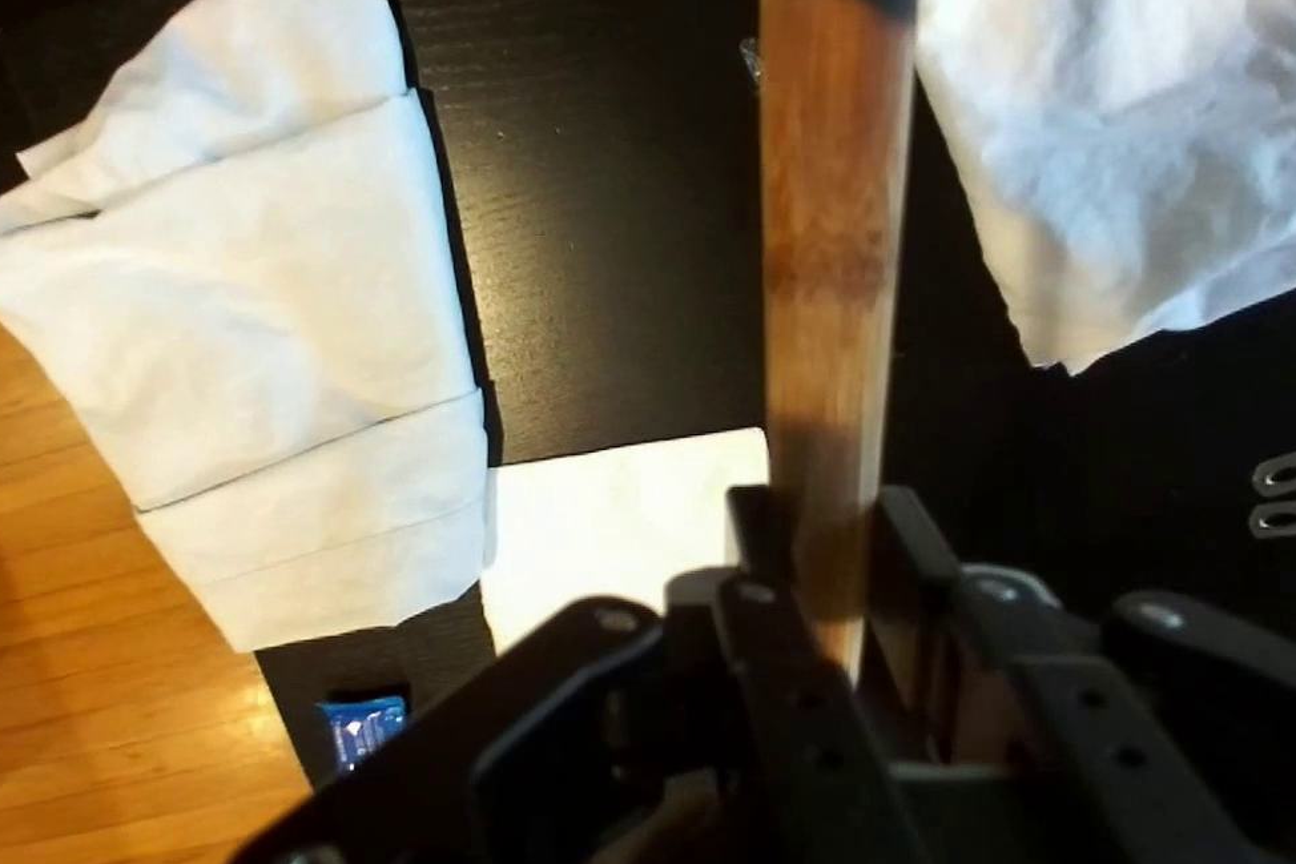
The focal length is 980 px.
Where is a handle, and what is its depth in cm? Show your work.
Position in the image: (834, 221)
Endpoints: (764, 311), (895, 309)
Apparent size = √((895 − 764)² + (311 − 309)²) = 131 px
Actual size ≈ 1.9 cm
Depth = focal length × actual size / apparent size = 980 × 1.9 / 131 = 14.2 cm
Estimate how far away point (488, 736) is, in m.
0.099
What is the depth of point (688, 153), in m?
0.466
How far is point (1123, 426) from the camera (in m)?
0.489
